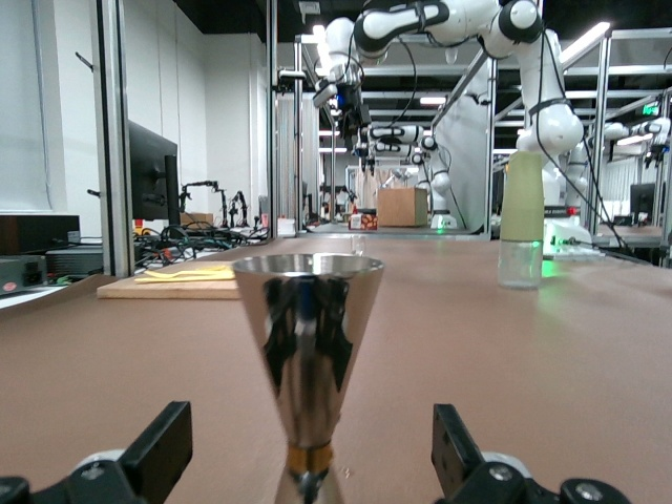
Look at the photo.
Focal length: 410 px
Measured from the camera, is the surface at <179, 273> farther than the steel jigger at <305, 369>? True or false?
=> true
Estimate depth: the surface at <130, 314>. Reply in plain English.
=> Depth: 519 mm.
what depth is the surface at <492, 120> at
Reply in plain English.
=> It's roughly 2463 mm from the lens.
